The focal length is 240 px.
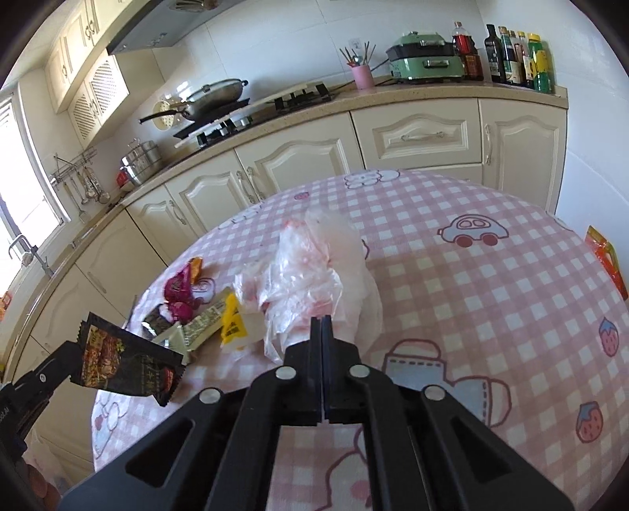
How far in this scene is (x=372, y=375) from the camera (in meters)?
0.076

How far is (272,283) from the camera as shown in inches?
6.12

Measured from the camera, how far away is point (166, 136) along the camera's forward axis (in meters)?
1.242

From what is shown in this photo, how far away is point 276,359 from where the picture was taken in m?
0.135

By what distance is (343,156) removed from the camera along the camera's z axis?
70.5cm

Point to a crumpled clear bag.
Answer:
[315,275]

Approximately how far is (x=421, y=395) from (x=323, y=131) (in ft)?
2.418

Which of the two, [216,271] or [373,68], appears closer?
[216,271]

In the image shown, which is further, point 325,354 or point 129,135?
point 129,135

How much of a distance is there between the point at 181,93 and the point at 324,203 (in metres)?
1.483

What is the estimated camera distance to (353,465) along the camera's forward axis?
96 millimetres

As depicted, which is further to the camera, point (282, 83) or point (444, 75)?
point (282, 83)

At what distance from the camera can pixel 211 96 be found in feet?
2.583

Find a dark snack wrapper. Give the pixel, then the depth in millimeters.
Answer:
(130, 366), 128 millimeters

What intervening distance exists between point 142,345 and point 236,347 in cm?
7.6

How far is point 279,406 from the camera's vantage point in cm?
6.5

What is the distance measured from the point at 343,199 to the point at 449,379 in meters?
0.236

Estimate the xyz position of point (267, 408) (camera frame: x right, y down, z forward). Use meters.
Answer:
(-0.015, 0.043, 0.061)

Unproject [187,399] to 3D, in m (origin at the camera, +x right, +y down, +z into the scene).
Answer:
(-0.106, 0.111, 0.155)
